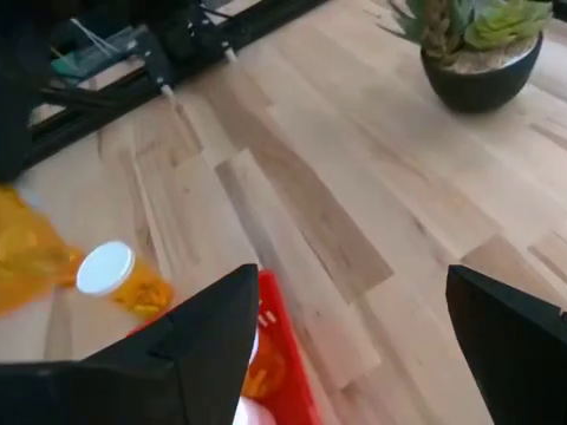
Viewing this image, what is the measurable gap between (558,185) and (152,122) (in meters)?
0.49

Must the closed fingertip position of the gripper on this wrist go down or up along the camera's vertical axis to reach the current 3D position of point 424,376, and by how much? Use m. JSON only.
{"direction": "down", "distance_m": 0.087}

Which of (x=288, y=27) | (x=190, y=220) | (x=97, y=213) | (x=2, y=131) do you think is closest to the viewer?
(x=2, y=131)

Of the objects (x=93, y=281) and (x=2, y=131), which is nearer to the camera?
(x=2, y=131)

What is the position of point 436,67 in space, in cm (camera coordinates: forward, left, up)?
(32.5, -13.5, 12.8)

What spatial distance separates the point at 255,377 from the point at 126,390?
0.649 feet

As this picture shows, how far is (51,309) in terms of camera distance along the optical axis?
0.40 meters

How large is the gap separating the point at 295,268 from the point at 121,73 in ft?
1.76

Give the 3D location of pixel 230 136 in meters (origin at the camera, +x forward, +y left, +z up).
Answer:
(0.467, 0.061, 0.091)

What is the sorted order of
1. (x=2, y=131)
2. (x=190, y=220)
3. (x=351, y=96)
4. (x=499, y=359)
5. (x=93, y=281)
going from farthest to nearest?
(x=351, y=96)
(x=190, y=220)
(x=93, y=281)
(x=2, y=131)
(x=499, y=359)

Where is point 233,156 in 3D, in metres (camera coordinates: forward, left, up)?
(0.443, 0.055, 0.064)

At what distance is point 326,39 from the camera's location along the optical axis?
0.53 meters

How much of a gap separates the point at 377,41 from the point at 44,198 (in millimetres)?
476

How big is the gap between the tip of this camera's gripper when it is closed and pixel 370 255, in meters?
0.20

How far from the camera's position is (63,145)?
591mm

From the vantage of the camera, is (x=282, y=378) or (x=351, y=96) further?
(x=351, y=96)

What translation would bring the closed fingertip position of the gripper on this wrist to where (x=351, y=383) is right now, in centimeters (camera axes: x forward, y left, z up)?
(14.5, -2.4, -9.6)

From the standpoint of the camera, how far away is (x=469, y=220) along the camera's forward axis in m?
0.29

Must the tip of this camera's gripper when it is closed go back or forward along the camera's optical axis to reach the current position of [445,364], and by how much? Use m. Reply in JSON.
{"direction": "forward", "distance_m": 0.130}

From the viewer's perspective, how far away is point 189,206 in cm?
41.7

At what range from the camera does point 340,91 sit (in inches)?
17.51

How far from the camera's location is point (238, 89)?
52.6 centimetres

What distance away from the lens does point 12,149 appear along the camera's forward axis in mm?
130

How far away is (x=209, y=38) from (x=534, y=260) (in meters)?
0.52

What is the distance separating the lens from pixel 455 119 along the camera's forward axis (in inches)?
14.04

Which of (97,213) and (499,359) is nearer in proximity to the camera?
(499,359)

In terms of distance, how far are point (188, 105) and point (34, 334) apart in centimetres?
32.5
